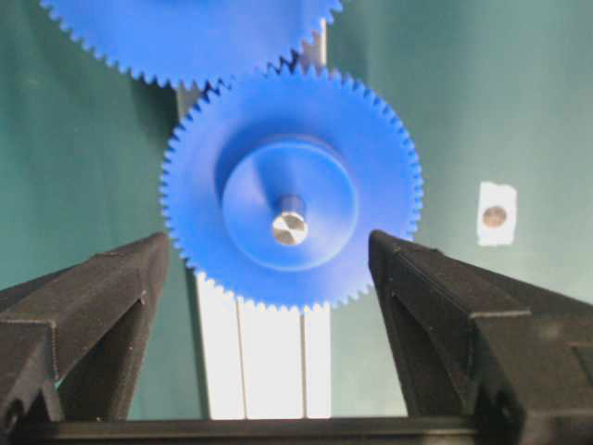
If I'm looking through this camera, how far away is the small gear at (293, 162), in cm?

21.3 centimetres.

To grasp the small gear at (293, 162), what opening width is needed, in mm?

101 millimetres.

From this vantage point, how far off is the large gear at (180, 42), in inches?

8.1 inches.

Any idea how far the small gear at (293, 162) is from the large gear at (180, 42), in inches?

2.3 inches.

